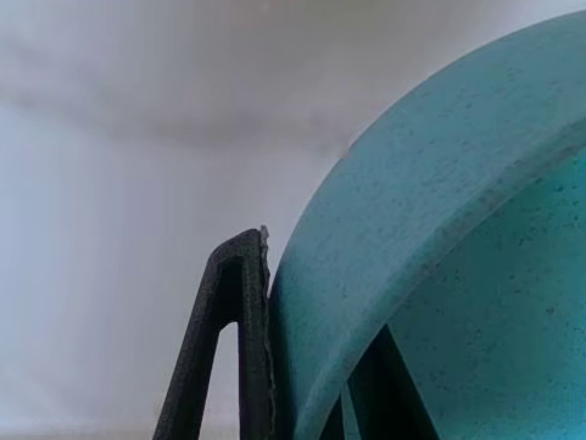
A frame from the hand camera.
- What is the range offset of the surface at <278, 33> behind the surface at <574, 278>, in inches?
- 9.0 inches.
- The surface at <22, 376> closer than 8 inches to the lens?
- Nope.
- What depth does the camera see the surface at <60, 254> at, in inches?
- 16.3 inches.
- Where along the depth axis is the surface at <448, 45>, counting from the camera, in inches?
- 16.6 inches.
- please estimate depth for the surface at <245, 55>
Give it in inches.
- 15.2 inches.
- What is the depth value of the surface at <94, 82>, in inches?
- 14.5 inches.
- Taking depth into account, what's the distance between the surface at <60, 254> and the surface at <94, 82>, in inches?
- 3.9 inches.
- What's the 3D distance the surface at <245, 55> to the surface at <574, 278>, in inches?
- 10.2 inches.
